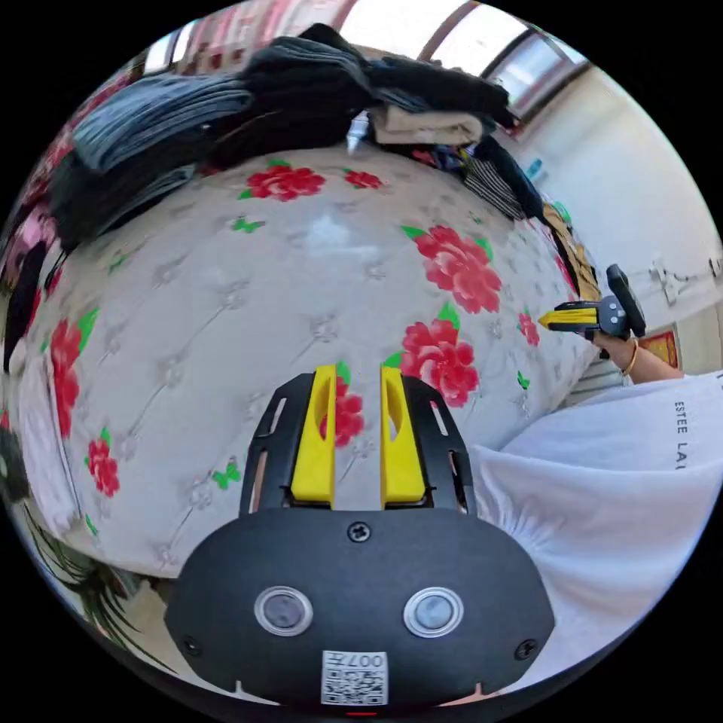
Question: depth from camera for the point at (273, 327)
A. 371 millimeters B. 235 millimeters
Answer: B.

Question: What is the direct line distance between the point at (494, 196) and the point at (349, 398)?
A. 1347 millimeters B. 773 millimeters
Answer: B.

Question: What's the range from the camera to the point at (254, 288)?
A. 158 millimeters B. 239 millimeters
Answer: B.

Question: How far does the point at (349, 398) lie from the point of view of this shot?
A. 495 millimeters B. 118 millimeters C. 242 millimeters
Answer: C.

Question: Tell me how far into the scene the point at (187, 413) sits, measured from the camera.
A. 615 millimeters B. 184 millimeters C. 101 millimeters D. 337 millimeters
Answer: B.

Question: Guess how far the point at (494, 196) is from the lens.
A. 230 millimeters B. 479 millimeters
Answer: B.

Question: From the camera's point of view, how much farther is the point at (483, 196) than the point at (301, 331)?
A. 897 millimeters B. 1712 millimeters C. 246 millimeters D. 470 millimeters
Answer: C.

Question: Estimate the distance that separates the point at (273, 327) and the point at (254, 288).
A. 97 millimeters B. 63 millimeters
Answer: B.

